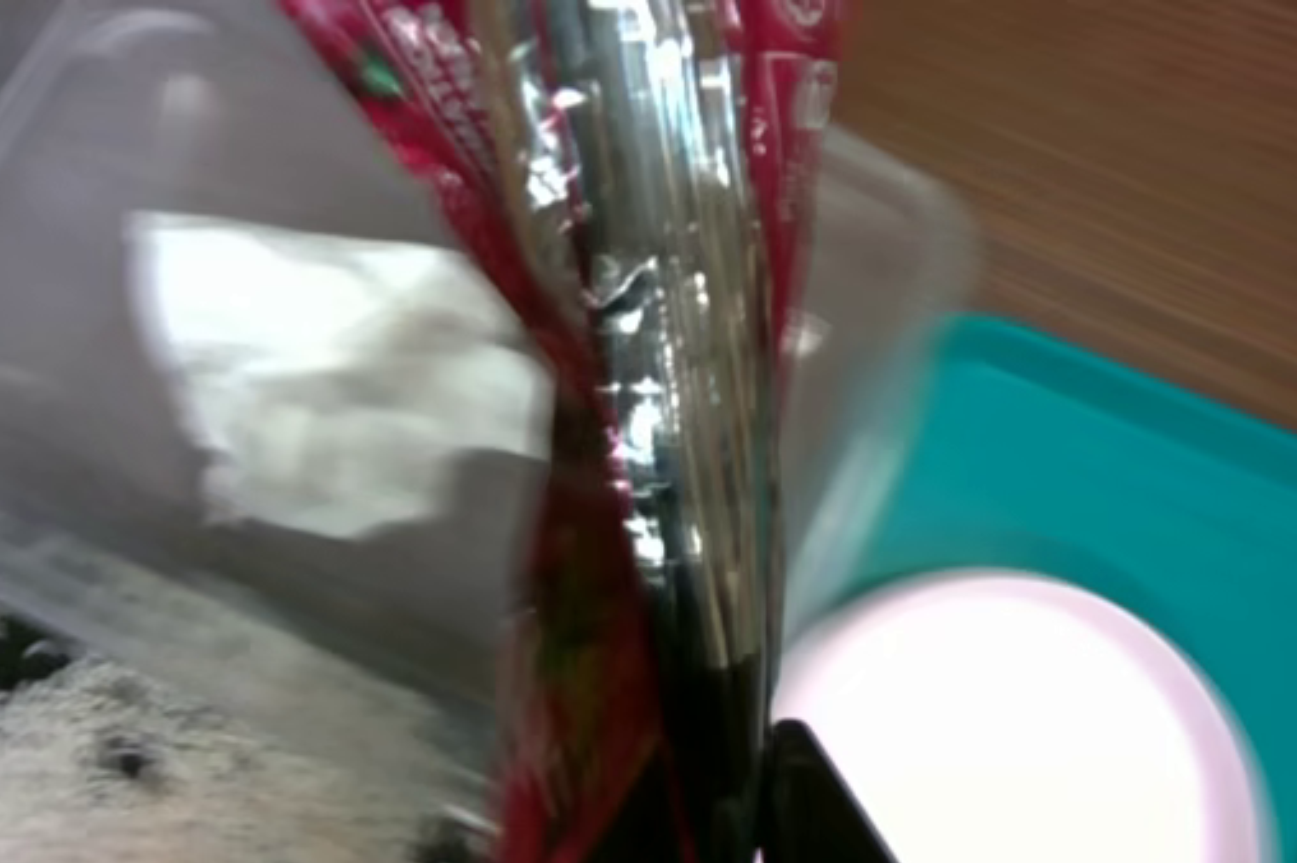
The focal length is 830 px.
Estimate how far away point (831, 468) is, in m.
0.304
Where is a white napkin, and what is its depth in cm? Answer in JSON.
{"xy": [335, 343], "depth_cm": 24.7}
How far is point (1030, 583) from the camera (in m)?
0.283
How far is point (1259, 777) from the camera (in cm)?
30.7
